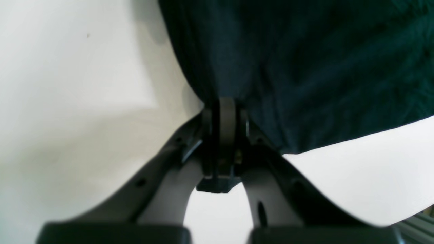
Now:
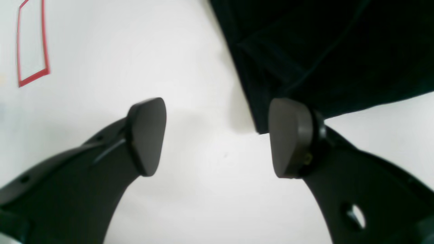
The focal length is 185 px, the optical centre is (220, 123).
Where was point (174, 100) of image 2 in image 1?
out of view
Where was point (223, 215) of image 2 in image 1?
[92, 114]
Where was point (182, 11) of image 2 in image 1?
out of view
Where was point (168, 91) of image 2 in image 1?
out of view
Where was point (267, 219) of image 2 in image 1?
[150, 119]
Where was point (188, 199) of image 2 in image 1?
[39, 92]
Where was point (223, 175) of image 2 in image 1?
[95, 58]
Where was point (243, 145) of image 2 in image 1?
[127, 22]
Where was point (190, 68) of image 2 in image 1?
out of view
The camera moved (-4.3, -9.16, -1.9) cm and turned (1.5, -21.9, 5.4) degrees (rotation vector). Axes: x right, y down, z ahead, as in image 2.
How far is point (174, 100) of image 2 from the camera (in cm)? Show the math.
In image 1: out of view, so can't triangulate
Estimated depth ≈ 20.5 cm
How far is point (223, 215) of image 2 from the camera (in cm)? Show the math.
In image 1: (92, 114)
Lens distortion: small
Without the rotation = (92, 114) rotated by (-1.5, 21.9, -5.4) degrees = (178, 127)
Disparity in y = 127 − 215 = -88 px
Pixels from centre = 127 − 123 = 4 px
Depth = (focal length × move down − pixels from centre × move ahead) ÷ disparity = (185 × (-9.16) − 4 × (-1.9)) ÷ (-88) = (-1694.6 − (-7.6)) ÷ (-88) = -1687 ÷ (-88) = 19.2 cm
